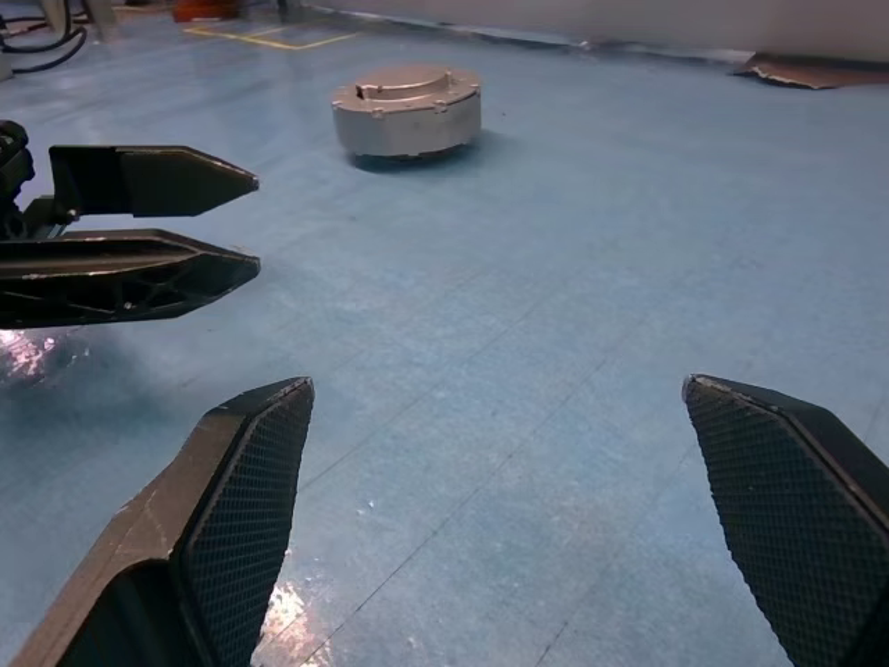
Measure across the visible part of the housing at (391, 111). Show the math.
Physical span: about 9.7 cm
Edges: (332, 111), (479, 111)
Span in pixels = 479 - 332 = 147 px
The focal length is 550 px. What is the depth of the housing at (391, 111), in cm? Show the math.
Depth = focal length * physical span / span in pixels = 550 * 9.7 / 147 = 36.3 cm
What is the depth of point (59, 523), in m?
0.167
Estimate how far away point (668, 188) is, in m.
0.320
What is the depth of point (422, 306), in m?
0.243
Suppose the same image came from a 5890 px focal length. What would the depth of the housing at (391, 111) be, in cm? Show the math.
Depth = focal length * physical span / span in pixels = 5890 * 9.7 / 147 = 388.7 cm
